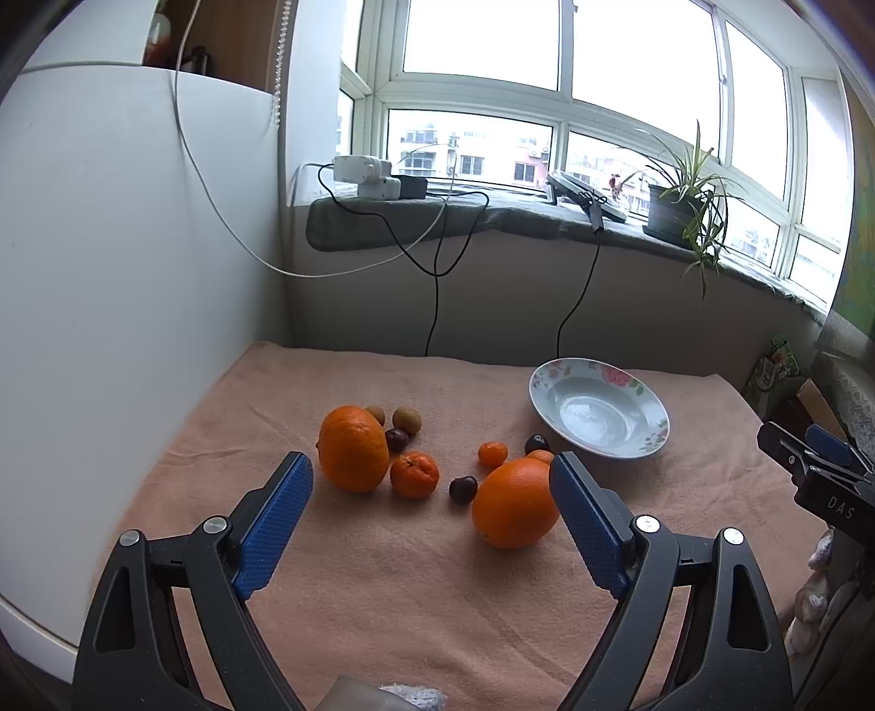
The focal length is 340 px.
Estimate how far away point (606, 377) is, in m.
0.400
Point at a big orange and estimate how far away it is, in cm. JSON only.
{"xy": [354, 453], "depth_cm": 24.1}
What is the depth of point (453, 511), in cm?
26.1
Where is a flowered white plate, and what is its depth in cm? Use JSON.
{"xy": [590, 403], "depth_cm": 38.0}
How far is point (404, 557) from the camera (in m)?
0.219
